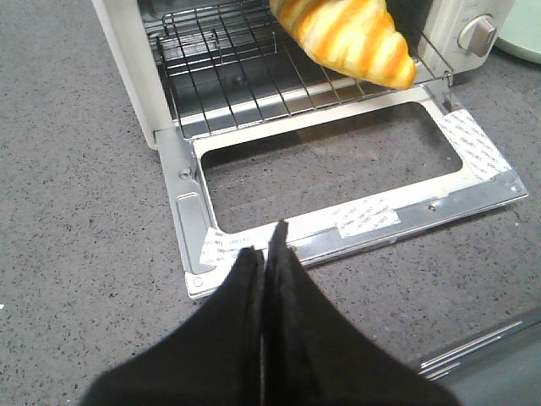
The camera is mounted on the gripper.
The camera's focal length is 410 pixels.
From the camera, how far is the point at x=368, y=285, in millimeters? The depth is 333 mm.
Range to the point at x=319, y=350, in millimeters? The depth is 68 mm.
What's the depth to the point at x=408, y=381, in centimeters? That's 6.1 cm.
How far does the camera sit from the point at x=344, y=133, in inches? Around 16.9 in.
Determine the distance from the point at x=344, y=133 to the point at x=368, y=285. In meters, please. Estimated: 0.165 m.
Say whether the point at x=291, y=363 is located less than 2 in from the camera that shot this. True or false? false
